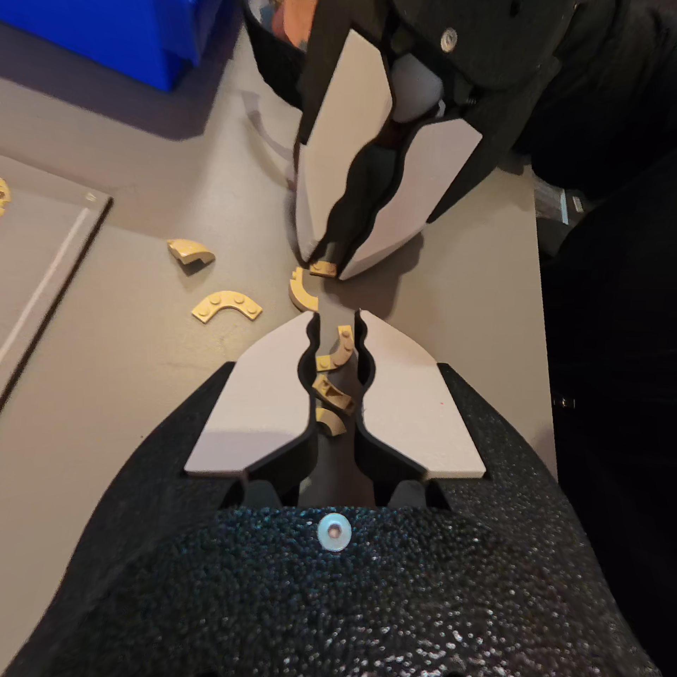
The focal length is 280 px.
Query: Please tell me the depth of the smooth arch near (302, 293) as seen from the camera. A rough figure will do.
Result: Looks like 15 cm.
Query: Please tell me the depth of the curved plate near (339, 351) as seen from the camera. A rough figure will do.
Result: Looks like 16 cm.
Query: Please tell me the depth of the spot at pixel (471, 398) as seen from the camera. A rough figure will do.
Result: Looks like 8 cm.
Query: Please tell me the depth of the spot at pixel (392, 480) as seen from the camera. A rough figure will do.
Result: Looks like 7 cm.
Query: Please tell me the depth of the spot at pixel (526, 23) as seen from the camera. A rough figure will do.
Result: Looks like 10 cm.
